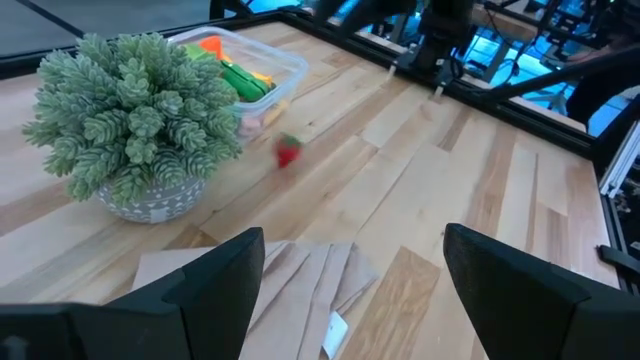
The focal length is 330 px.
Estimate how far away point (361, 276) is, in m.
0.282
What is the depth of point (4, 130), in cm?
32.6
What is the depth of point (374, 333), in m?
0.260
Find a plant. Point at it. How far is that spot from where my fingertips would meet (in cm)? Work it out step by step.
Where the fingertips would meet: pixel (353, 240), depth ~ 11.0 cm
Plant: pixel (136, 123), depth ~ 20.1 cm
Ahead = object depth - fingertip depth = 20.1 - 11.0 = 9.1 cm
Right of the fingertips ~ -12.7 cm
Down from the fingertips ~ -5.7 cm
Distance = sqrt(ahead**2 + right**2 + down**2) = sqrt(9.1**2 + (-12.7)**2 + (-5.7)**2) = 16.6 cm
